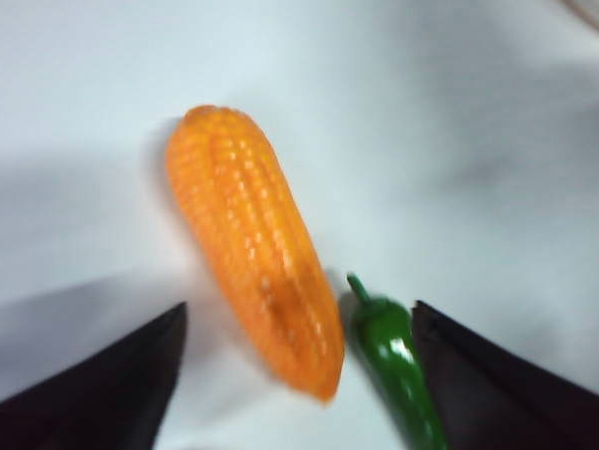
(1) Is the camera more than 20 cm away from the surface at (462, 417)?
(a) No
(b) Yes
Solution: (a)
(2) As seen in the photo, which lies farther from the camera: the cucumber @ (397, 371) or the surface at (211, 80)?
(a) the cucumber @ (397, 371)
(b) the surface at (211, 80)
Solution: (b)
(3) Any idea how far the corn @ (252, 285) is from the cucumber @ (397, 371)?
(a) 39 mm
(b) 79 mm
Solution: (b)
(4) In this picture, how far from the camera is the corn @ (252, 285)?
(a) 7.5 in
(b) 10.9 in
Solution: (a)
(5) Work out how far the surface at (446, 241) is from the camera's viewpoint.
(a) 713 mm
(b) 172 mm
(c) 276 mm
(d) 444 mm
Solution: (c)
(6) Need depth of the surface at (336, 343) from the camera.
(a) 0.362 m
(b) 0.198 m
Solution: (b)
